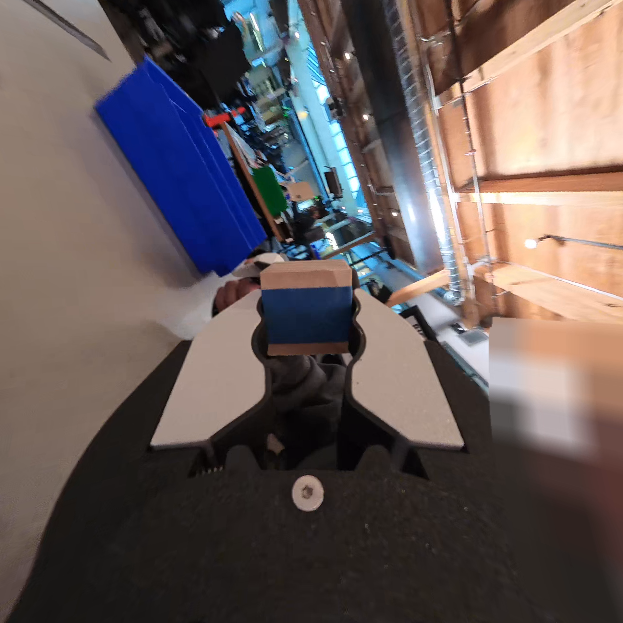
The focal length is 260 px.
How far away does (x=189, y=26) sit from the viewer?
272.3 centimetres

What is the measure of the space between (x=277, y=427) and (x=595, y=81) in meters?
3.502

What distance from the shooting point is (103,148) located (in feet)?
1.131

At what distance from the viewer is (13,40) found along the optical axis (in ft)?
0.902

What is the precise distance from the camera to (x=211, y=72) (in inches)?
72.45

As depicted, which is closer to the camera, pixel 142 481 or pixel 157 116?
pixel 142 481

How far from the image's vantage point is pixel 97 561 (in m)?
0.041

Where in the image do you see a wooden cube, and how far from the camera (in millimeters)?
(306, 308), 113 millimeters

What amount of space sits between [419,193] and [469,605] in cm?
479.3

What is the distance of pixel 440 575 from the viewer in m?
0.040

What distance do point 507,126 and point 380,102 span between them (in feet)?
5.419

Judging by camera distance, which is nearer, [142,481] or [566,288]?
[142,481]

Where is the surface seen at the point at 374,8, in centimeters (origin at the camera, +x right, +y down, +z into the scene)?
(76.7, -370.4, 319.3)

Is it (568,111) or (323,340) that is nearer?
(323,340)

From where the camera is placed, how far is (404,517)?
0.150 feet

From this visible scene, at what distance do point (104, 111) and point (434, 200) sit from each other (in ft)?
13.480

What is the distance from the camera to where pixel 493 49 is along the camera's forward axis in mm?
2792

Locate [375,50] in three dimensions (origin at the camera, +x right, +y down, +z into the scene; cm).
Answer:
(82.9, -338.3, 338.3)
